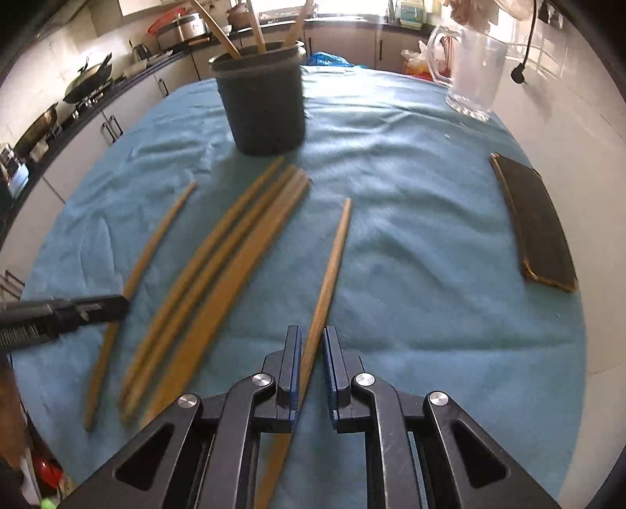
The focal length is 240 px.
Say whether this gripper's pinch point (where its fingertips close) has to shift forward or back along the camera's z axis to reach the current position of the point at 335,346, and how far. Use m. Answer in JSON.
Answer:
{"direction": "back", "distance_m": 0.025}

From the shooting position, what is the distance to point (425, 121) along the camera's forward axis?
0.746ft

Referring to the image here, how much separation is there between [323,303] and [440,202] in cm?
12.6

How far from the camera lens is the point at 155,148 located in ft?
0.824

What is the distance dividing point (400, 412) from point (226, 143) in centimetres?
27.4

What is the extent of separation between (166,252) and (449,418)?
199 mm

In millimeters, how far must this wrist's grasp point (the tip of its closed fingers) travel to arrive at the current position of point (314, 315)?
12

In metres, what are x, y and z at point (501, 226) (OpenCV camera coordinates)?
(0.165, -0.037, 0.154)

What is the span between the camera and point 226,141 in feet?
0.751

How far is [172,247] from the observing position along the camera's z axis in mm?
167

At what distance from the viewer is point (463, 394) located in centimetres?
10.3

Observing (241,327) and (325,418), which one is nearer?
(325,418)

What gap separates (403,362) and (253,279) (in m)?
0.102

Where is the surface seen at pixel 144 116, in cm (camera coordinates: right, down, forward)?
(-35.2, -33.1, 34.5)

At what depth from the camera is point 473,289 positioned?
132 mm

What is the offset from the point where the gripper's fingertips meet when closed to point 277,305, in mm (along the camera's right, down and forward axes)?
(-19, -16, 10)

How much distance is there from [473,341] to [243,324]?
140mm

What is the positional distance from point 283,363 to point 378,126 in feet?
0.819

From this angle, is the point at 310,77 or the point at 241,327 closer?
the point at 241,327

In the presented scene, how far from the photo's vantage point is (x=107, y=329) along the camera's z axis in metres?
0.134

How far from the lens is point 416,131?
0.216 metres

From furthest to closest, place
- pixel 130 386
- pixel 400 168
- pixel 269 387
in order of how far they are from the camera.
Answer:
pixel 400 168, pixel 130 386, pixel 269 387

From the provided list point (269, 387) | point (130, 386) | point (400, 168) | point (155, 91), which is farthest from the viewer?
point (155, 91)

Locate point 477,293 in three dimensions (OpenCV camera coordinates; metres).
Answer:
(0.113, 0.015, 0.131)

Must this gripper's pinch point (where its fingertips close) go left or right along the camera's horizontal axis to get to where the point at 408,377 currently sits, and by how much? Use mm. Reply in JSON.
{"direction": "right", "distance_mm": 53}

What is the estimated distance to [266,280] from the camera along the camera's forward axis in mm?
147

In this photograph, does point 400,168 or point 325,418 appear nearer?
point 325,418
